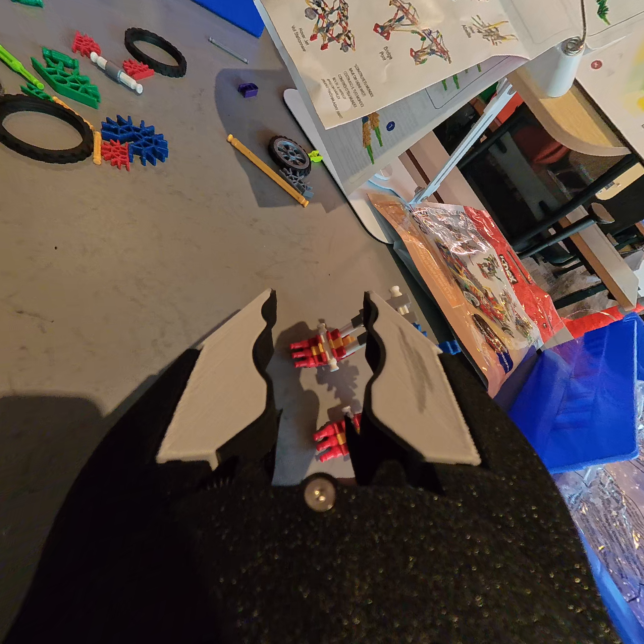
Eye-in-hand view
Input: Let me check the distance from the point at (295,375) to the point at (626,480).
Options: 32 centimeters | 106 centimeters | 58 centimeters | 193 centimeters
Output: 32 centimeters
Input: I'd like the distance from the camera to the point at (471,258).
Options: 9 centimeters | 18 centimeters | 38 centimeters
Output: 38 centimeters
Input: Work out how far the point at (295,375) is from the camera's viewpoint.
Options: 18 centimeters | 10 centimeters
Output: 18 centimeters
